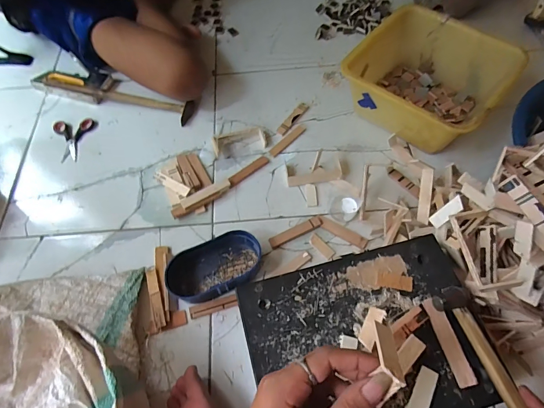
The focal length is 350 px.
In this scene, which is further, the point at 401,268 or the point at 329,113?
the point at 329,113

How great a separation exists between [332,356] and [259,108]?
1.993 ft

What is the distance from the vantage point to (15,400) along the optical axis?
43.8 cm

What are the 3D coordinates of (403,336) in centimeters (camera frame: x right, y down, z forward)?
(15.3, 15.4, 41.0)

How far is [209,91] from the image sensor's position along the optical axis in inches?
31.36

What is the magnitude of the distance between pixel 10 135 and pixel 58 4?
29.5 centimetres

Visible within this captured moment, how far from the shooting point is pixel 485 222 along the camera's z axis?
0.49 metres

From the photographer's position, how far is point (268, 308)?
438mm

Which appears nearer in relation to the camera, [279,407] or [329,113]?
[279,407]

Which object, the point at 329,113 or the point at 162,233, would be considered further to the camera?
the point at 329,113

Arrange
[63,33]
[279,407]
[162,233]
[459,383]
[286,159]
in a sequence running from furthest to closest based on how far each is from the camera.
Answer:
1. [63,33]
2. [286,159]
3. [162,233]
4. [459,383]
5. [279,407]

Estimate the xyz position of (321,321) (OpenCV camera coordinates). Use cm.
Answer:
(6.0, 14.3, 42.9)

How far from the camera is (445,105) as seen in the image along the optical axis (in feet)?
2.42

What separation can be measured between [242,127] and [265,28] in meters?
0.30

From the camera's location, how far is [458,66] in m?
0.73

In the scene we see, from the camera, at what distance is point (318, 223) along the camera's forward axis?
0.62 meters

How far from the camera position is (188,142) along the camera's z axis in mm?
735

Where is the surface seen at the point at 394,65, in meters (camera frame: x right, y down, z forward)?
(0.275, -0.313, 0.795)

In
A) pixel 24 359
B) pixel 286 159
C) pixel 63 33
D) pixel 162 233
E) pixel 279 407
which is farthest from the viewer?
pixel 63 33

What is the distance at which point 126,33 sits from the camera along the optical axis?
69.1cm

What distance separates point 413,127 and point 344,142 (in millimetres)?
140

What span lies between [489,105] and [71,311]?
2.484ft

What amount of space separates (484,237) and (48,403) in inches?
22.63
